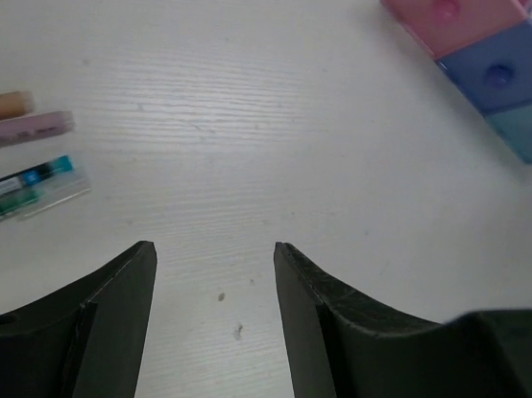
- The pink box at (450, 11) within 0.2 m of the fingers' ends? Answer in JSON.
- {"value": false}
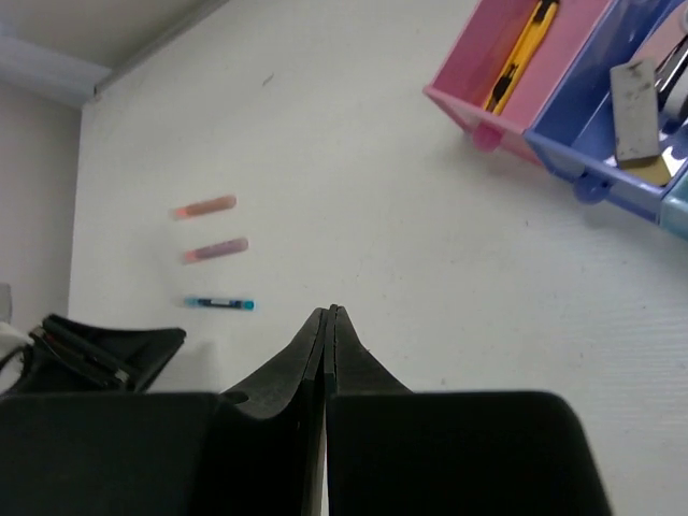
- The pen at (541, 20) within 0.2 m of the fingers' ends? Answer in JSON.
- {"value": false}
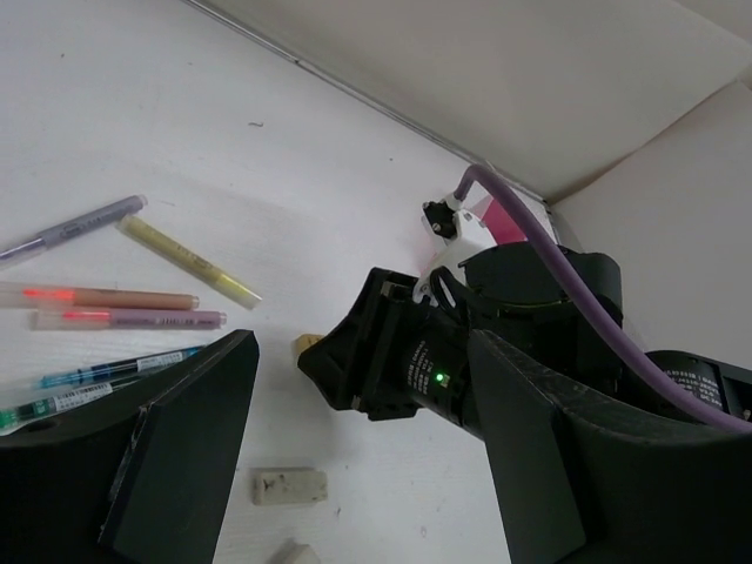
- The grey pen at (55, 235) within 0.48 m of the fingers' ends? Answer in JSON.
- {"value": true}
